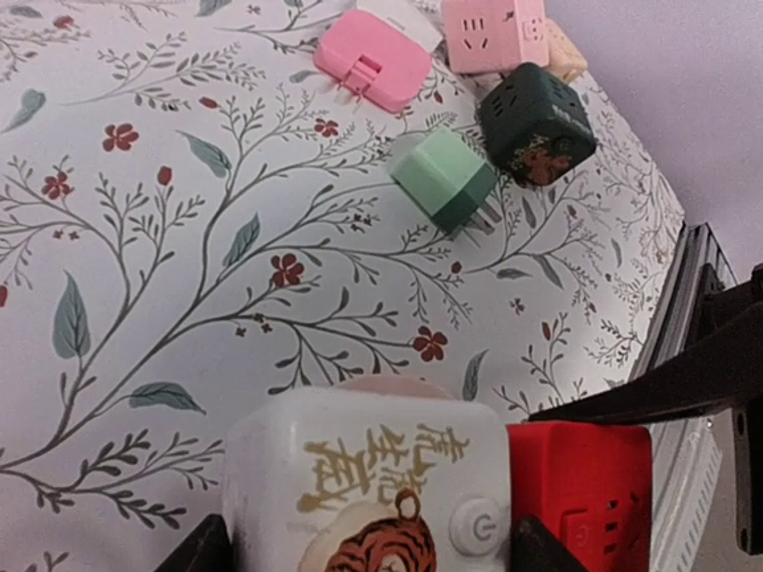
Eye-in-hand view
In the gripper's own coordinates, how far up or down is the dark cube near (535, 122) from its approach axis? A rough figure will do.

You'd move 0.09 metres up.

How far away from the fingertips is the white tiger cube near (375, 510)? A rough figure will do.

Estimated at 0.02 metres.

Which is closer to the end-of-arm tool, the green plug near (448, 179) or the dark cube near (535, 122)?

Closest is the green plug.

